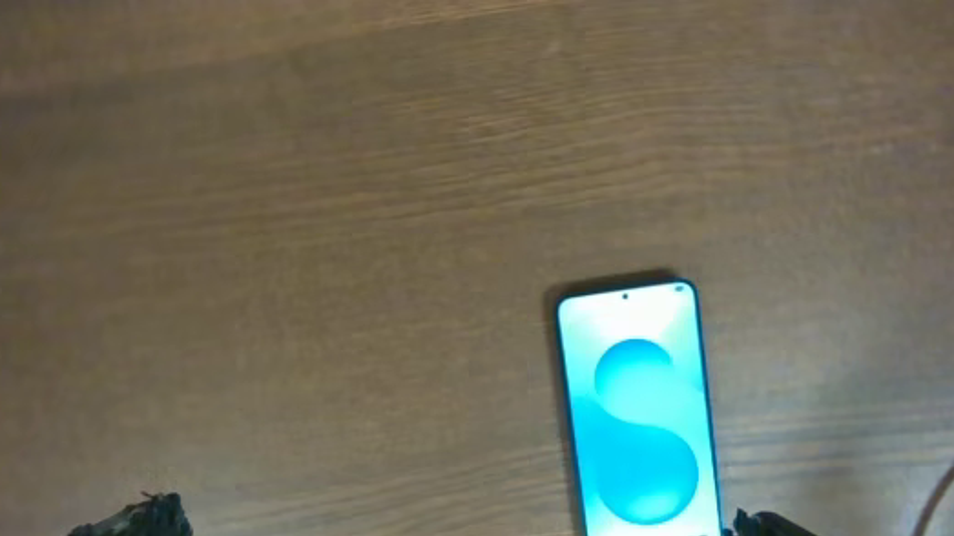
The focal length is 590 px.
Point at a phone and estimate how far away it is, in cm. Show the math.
Location: (628, 329)
Opposite edges: (573, 436), (709, 420)
Size in pixels = √((709 − 573)² + (436 − 420)²) = 137 px
Physical size ≈ 7.3 cm
Depth = focal length × physical size / size in pixels = 590 × 7.3 / 137 = 31.4 cm
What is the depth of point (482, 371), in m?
0.326
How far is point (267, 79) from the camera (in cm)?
31.6
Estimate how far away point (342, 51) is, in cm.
31.5
